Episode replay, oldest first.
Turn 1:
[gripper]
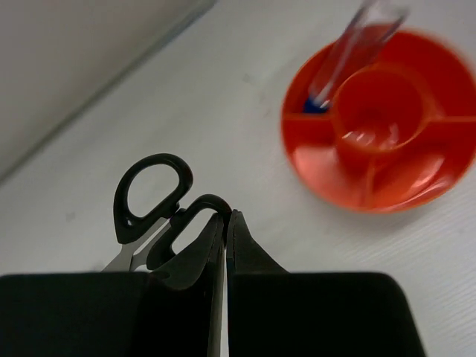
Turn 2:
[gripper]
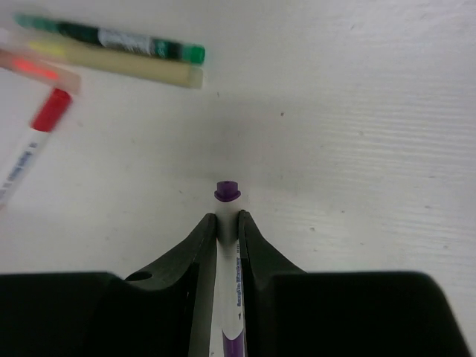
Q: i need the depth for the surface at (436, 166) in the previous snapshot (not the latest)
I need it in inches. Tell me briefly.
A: About 9.9 inches from the camera.
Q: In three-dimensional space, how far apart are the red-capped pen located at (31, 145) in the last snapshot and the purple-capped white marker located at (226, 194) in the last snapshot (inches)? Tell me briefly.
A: Just about 5.9 inches.
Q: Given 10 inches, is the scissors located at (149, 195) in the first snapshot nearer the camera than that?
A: No
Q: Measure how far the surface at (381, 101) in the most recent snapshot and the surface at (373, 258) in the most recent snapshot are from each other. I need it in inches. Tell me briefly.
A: That's roughly 3.8 inches.
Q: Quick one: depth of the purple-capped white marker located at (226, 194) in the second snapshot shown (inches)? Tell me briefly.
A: Roughly 5.3 inches.
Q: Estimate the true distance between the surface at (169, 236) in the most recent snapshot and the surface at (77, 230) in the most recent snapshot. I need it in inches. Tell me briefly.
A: Close to 3.0 inches.
